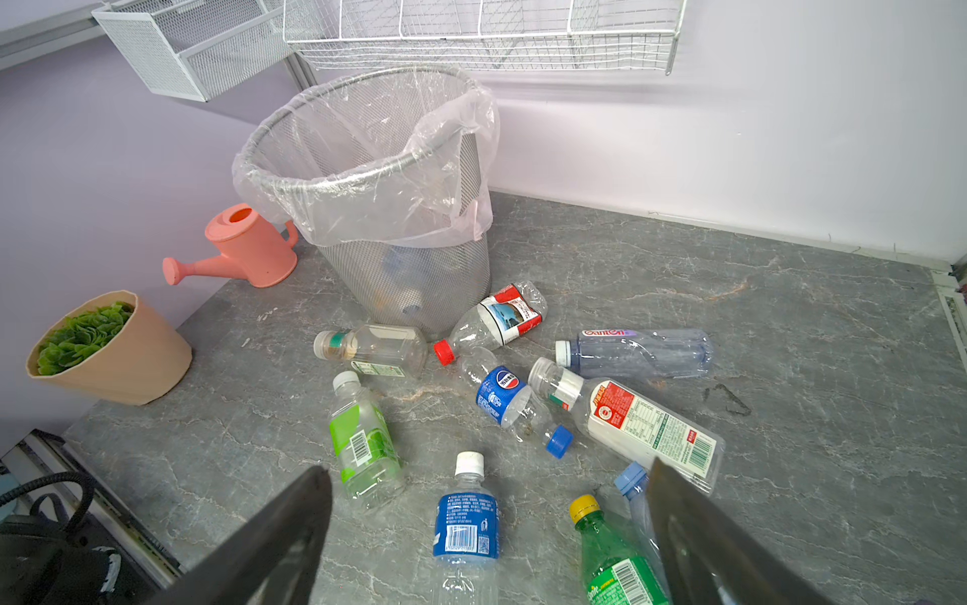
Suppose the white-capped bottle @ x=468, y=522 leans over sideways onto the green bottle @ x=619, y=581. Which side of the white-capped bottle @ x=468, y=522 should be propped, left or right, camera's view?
Right.

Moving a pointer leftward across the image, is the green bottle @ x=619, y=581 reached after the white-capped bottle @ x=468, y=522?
No.

